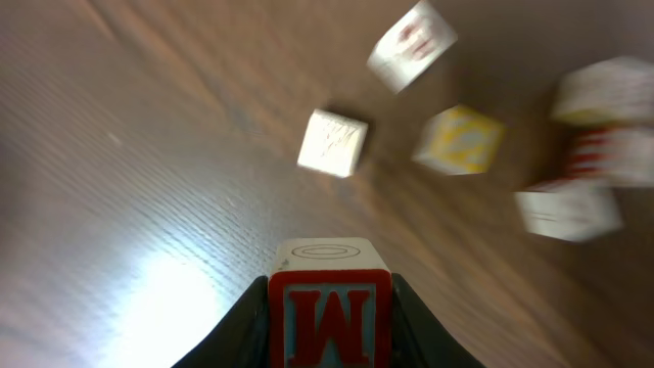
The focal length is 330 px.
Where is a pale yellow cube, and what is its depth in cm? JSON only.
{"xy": [461, 138], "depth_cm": 17.8}
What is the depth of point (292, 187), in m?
0.204
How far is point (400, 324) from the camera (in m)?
0.076
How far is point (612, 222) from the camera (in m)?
0.216
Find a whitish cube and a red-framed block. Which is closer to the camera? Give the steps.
Whitish cube: pixel (334, 142), depth ~ 17.5 cm
Red-framed block: pixel (331, 317), depth ~ 7.9 cm
Compare the depths: 7.9 < 17.5
Closer to the camera: red-framed block
